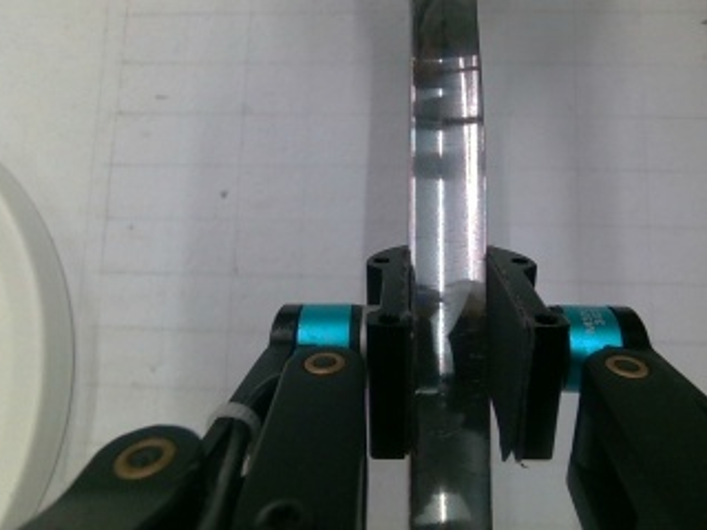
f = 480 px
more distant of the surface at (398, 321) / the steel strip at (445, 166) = The steel strip at (445, 166)
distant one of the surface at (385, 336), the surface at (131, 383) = The surface at (131, 383)
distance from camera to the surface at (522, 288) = 80mm
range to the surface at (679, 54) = 160mm
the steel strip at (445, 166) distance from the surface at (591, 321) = 40mm
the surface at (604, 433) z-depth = 59mm
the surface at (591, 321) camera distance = 73mm
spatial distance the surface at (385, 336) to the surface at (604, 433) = 32mm
